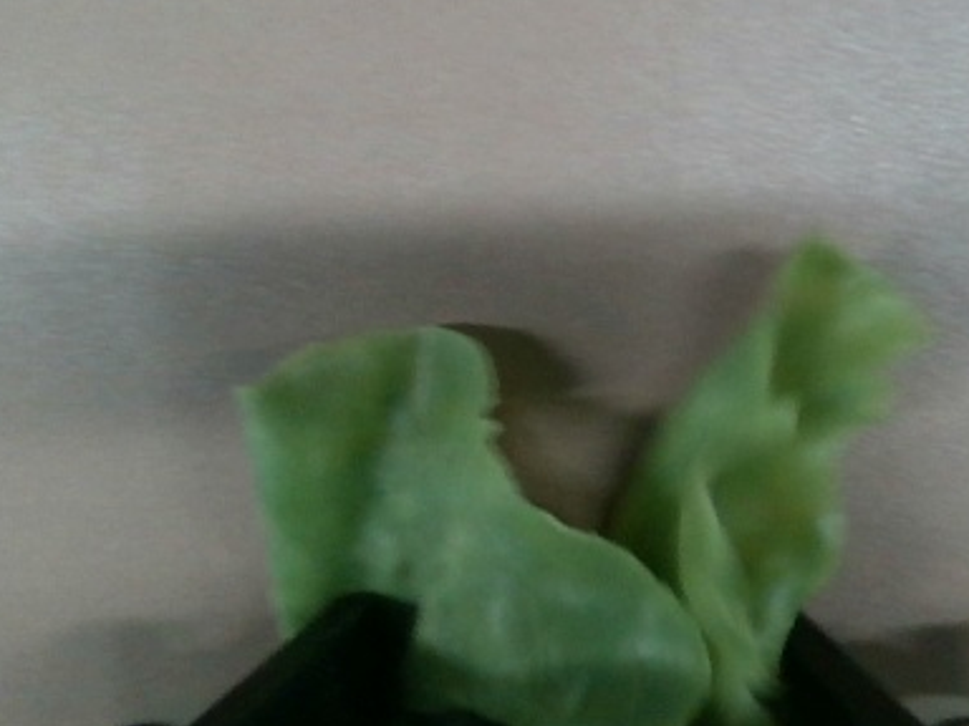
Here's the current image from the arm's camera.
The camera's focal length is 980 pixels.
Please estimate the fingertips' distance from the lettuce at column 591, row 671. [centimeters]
5.1 cm
